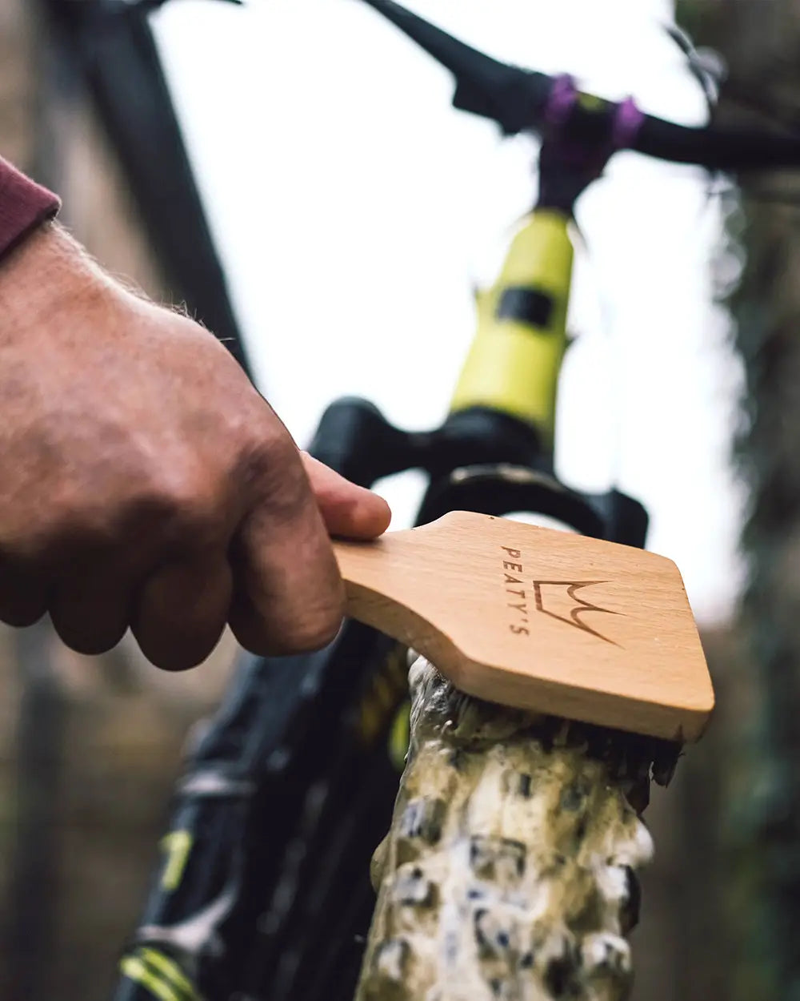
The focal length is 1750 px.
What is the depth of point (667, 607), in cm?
61.5
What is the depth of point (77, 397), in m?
0.58
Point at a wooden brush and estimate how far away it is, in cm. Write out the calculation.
Position in the image: (539, 620)
Edge pixels: (335, 548), (710, 680)
Apparent size = √((710 − 335)² + (680 − 548)²) = 398 px
Real size ≈ 13.5 cm
Depth = focal length × real size / apparent size = 1750 × 13.5 / 398 = 59.4 cm
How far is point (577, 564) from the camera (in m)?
0.63
